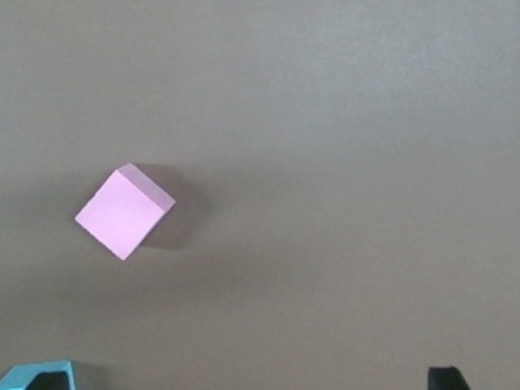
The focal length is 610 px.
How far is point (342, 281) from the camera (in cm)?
61.7
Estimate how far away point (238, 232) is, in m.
0.613
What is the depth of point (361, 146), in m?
0.604
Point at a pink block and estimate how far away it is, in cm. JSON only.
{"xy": [129, 204], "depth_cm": 54.9}
